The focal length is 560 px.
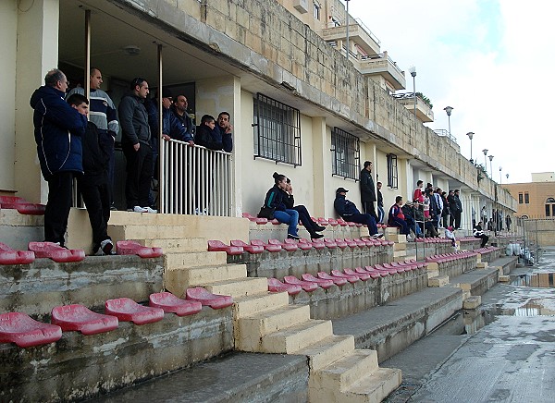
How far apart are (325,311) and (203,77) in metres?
4.05

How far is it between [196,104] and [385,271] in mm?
4004

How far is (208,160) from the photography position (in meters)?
7.67

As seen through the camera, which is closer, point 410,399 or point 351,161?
point 410,399

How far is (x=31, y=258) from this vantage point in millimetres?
3445

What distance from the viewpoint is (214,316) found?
436 centimetres

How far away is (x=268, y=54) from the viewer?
880 centimetres

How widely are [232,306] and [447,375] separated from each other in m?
2.48

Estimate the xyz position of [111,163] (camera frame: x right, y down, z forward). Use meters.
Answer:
(-1.66, -0.38, 5.59)

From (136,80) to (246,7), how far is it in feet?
8.25

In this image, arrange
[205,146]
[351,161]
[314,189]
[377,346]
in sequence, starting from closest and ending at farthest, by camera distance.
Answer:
[377,346] < [205,146] < [314,189] < [351,161]

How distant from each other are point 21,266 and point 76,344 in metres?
0.65

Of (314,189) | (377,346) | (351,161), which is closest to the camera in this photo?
(377,346)

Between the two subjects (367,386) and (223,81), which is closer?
(367,386)

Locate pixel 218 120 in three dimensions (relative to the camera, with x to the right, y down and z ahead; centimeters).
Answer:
(-86, -118, 813)

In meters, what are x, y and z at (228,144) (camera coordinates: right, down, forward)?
(-0.70, -0.82, 8.01)

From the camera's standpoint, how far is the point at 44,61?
5.25 meters

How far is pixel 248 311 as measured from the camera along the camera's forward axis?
4781mm

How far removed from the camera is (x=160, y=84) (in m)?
6.93

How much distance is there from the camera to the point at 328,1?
133 feet

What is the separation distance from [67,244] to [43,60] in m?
1.77

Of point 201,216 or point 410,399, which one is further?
point 201,216

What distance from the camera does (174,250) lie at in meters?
5.43
